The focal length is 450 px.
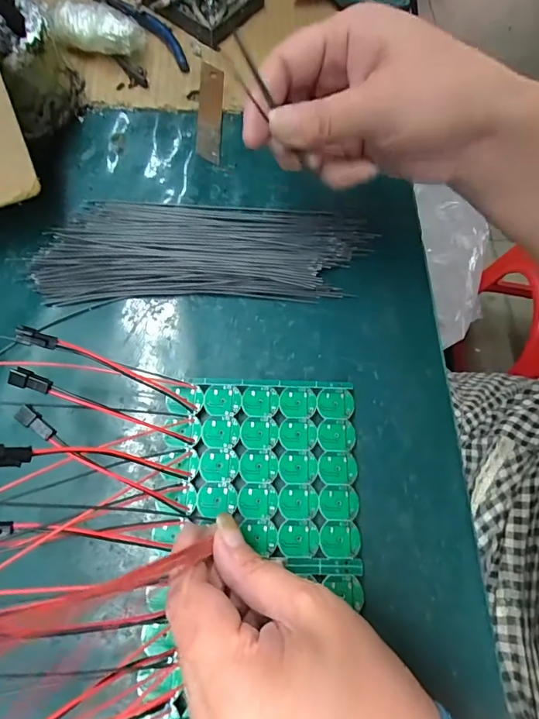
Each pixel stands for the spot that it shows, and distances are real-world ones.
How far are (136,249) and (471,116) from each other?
0.21m

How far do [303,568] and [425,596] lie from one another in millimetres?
68

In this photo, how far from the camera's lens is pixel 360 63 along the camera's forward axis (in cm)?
21.6

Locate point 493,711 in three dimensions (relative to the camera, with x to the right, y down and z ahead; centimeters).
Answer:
(10.8, 17.0, 21.6)

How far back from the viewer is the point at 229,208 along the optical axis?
1.047 feet

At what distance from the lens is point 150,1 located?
1.220ft

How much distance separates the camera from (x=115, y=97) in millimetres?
349

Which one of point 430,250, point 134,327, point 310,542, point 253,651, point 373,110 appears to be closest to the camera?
point 253,651

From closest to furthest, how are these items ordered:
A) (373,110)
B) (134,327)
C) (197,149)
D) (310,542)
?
(373,110) < (310,542) < (134,327) < (197,149)

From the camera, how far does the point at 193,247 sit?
0.31 metres

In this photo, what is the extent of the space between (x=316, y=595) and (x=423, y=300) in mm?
197

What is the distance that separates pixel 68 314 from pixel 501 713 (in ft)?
1.05

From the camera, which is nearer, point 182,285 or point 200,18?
point 182,285

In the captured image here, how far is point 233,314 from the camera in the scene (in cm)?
29.0

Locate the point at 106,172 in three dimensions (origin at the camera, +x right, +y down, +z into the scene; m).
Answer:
(-0.118, -0.135, 0.324)

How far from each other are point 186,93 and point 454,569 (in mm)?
379

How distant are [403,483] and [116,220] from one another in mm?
253

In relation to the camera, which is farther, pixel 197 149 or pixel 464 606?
pixel 197 149

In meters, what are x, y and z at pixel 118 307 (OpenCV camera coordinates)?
(-0.097, -0.033, 0.288)

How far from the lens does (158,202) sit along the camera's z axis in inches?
12.54

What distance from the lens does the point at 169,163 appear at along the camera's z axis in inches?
13.07

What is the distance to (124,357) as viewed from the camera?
27.8cm
